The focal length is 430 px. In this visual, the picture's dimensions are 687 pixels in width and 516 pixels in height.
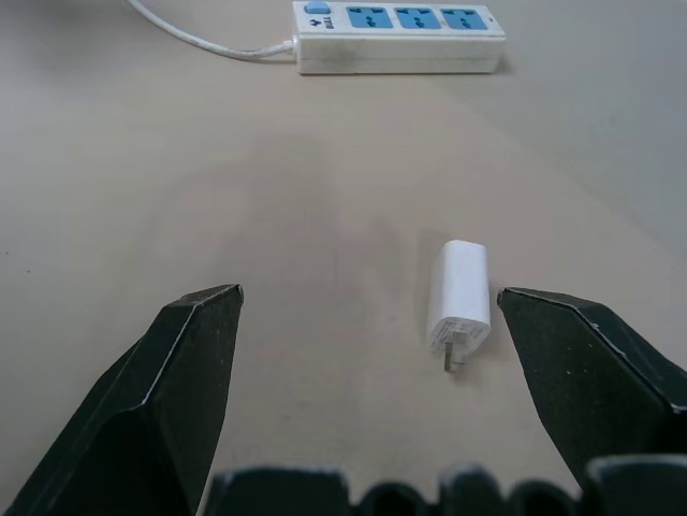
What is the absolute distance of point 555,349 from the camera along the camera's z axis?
8.0cm

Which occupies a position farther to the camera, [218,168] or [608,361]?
[218,168]

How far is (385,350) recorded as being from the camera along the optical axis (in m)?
0.212

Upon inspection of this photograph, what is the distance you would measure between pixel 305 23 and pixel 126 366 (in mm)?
323

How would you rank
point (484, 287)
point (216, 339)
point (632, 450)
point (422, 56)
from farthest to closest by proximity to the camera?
point (422, 56) → point (484, 287) → point (216, 339) → point (632, 450)

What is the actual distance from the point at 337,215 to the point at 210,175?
8.4cm

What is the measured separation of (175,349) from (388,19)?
0.344 metres

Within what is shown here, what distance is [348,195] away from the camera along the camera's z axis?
0.269 meters

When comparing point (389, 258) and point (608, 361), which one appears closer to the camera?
point (608, 361)

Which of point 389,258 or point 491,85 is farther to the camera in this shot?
point 491,85

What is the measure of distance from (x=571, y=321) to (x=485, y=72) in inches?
13.57

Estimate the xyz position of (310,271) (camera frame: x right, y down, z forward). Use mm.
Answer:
(-16, 8, 235)

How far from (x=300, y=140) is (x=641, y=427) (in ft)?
0.867

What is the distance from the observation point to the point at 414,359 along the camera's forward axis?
0.690 feet

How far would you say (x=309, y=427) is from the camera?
183 millimetres

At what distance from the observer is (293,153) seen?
28.5cm

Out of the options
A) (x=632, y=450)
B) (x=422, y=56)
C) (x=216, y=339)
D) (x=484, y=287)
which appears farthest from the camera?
(x=422, y=56)

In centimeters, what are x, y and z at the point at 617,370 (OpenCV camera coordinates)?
(4.2, 1.7, 6.4)

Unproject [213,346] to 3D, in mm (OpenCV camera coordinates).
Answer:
(-24, 17, 81)

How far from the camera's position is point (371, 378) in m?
0.202

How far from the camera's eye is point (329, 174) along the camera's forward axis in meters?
0.277

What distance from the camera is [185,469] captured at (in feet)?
0.212
